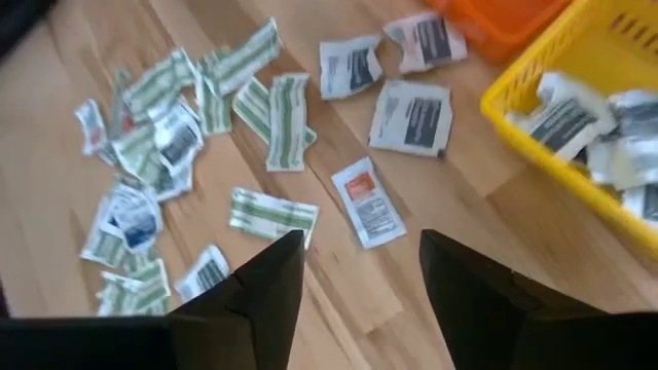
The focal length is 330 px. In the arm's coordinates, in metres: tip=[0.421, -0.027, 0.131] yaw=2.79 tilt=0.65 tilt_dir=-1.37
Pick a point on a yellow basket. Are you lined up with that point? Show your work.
Yellow basket: at (607, 62)
Where the gripper would land if lowered straight down: (422, 244)
Error right in the image ≈ 0.119 m
Error up in the image ≈ 0.112 m
Image right, in the arm's axes = (cos(yaw), sin(yaw)) = (cos(2.79), sin(2.79)) = (-0.939, 0.344)
Image up, in the arm's axes = (-sin(yaw), cos(yaw)) = (-0.344, -0.939)
Move = error right · image right + error up · image up = 0.119 · (-0.939, 0.344) + 0.112 · (-0.344, -0.939) = (-0.150, -0.064) m
Goal = tip + move = (0.421, -0.027) + (-0.150, -0.064) = (0.271, -0.091) m
Distance to move = √((-0.150)² + (-0.064)²) = 0.163 m
Lined up (within 0.02 m)? 0.163 ≥ 0.02, so no
